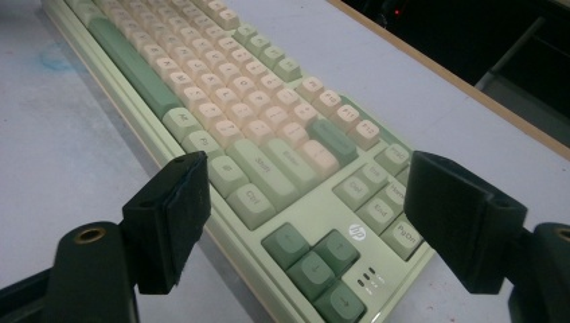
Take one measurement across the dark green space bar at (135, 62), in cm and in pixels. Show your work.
True size ≈ 1.7 cm
Opposite edges: (123, 73), (142, 57)
Size in pixels = √((142 - 123)² + (73 - 57)²) = 25 px
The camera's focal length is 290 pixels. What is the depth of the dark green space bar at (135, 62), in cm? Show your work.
Distance = focal length · true size / size in pixels = 290 · 1.7 / 25 = 19.7 cm
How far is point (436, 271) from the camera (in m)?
0.192
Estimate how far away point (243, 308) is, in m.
0.146
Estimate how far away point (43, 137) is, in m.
0.178
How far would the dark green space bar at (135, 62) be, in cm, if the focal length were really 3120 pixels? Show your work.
Distance = focal length · true size / size in pixels = 3120 · 1.7 / 25 = 212.2 cm
